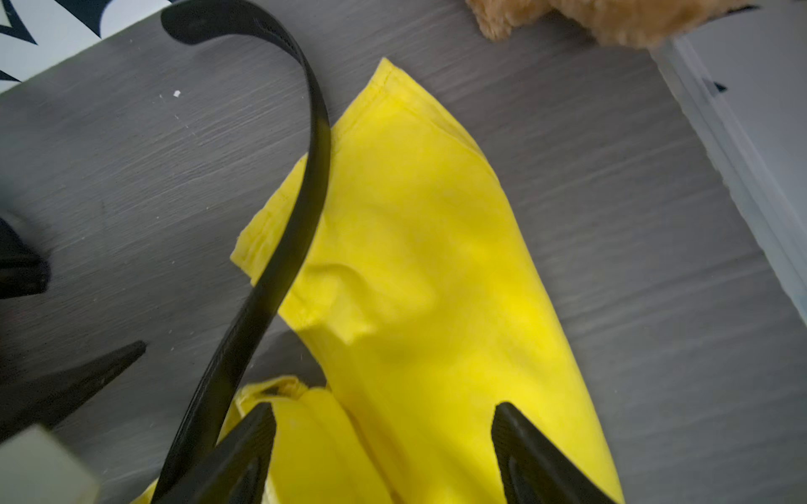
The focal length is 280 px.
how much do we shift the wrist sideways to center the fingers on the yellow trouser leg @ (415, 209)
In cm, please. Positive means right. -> +1.7
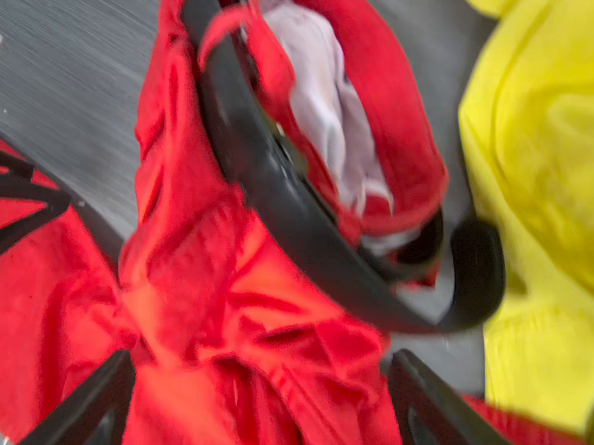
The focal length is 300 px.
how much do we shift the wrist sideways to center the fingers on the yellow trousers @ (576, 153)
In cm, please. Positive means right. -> +20.2
